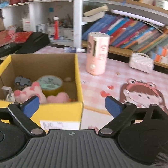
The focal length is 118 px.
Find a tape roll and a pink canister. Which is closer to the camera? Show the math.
Tape roll: pixel (50, 84), depth ≈ 36.5 cm
Pink canister: pixel (98, 52), depth ≈ 42.7 cm
Depths: 36.5 < 42.7
Closer: tape roll
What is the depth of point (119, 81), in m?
0.445
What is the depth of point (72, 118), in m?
0.226
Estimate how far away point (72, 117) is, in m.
0.225
